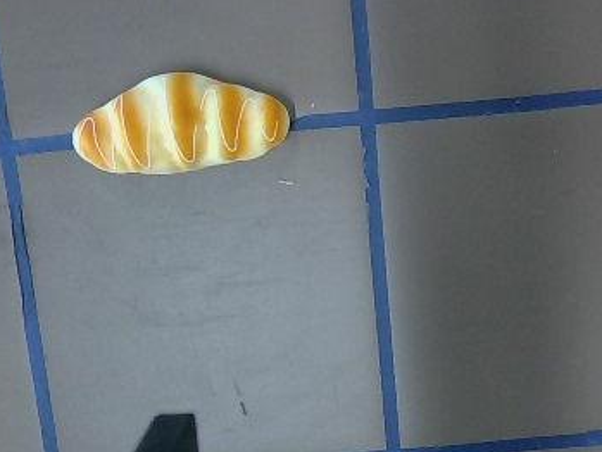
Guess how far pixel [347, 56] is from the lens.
53.0 cm
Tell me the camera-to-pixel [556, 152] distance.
52.7 cm
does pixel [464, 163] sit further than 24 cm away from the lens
yes
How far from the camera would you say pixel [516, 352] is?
55.0 cm
